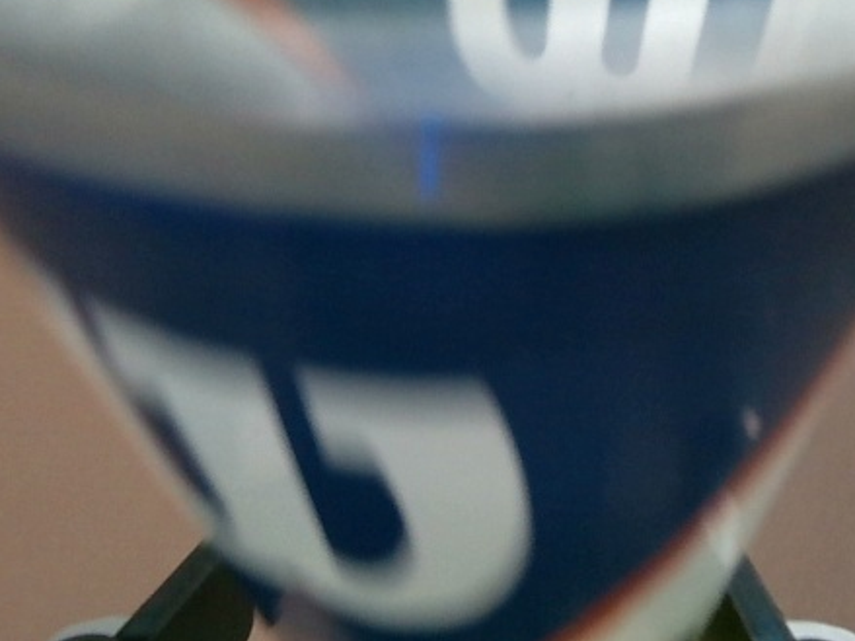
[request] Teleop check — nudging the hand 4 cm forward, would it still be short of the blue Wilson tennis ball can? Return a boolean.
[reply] True
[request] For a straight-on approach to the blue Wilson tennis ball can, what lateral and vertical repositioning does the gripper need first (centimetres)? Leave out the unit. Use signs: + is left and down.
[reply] 0.6, -9.5
